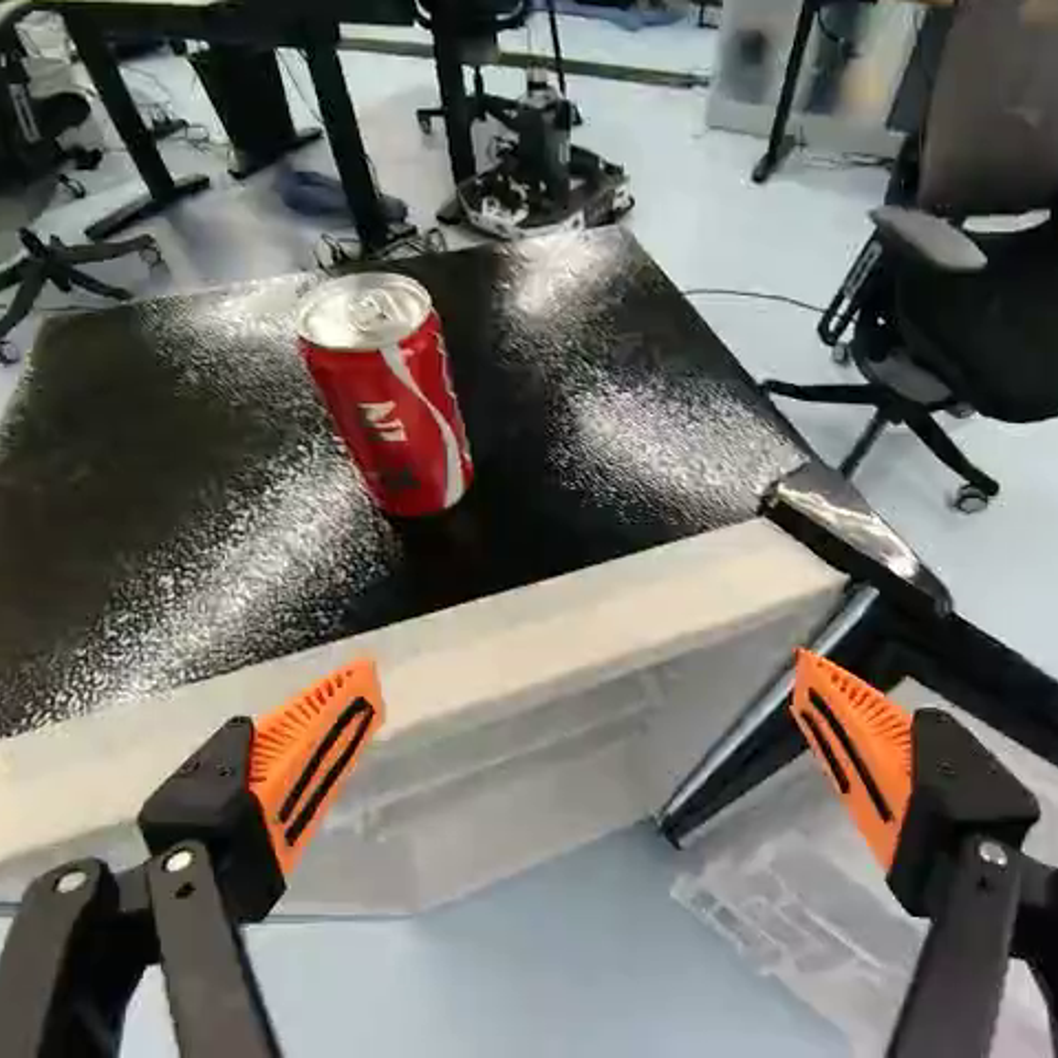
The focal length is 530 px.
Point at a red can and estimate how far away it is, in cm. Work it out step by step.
Position in the image: (393, 397)
Opposite edges: (354, 273), (411, 516)
Apparent size = √((411 - 354)² + (516 - 273)²) = 250 px
Actual size ≈ 11.5 cm
Distance = focal length · actual size / apparent size = 530 · 11.5 / 250 = 24.4 cm
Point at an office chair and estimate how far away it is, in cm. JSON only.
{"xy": [1008, 320], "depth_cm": 103.8}
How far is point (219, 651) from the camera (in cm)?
23.3
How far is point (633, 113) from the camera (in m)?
3.07
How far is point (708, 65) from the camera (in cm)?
350.9
